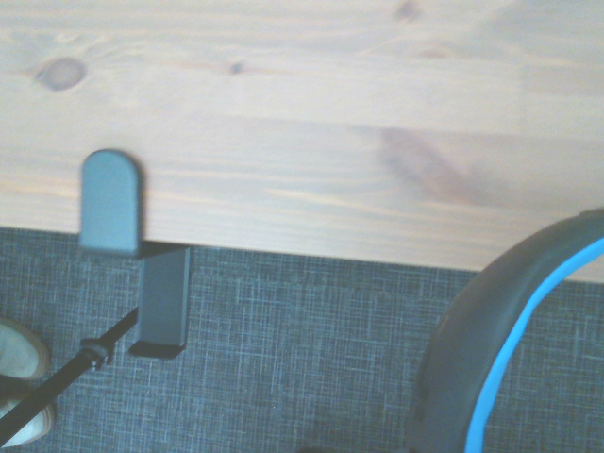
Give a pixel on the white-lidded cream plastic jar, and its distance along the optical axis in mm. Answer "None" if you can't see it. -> None
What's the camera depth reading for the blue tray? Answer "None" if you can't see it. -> None
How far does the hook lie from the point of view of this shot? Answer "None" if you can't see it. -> Its depth is about 386 millimeters.
